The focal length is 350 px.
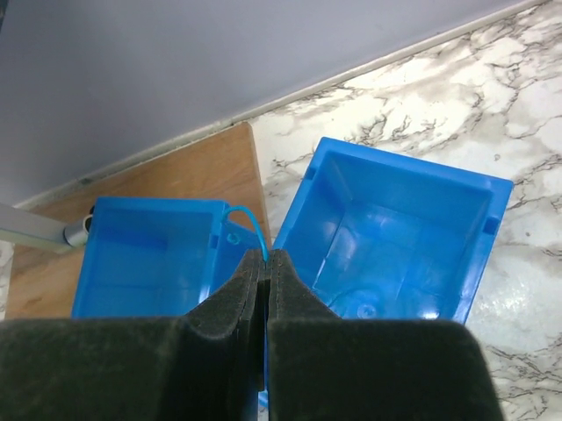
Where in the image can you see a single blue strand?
(256, 227)

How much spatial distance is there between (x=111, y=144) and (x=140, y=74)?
15.1 cm

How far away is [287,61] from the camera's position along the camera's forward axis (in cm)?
43.7

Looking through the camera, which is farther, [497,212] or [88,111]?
[88,111]

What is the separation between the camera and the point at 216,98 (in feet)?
1.55

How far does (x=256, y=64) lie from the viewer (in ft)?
1.42

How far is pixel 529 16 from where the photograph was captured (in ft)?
1.29

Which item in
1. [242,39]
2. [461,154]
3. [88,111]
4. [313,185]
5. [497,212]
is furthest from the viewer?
[88,111]

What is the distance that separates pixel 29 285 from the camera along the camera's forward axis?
20.45 inches

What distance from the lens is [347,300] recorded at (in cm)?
35.8

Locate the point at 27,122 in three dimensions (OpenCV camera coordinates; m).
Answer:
(-0.342, -0.121, 0.456)

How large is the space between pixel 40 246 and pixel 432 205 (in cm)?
44.7

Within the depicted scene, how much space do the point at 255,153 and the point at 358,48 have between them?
0.617 feet

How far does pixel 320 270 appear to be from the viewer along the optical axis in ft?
1.23

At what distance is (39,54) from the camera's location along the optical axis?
37.3 centimetres

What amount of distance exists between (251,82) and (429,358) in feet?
1.54

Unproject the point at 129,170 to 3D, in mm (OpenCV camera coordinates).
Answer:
(-238, -65, 531)

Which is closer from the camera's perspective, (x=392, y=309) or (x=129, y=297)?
(x=392, y=309)
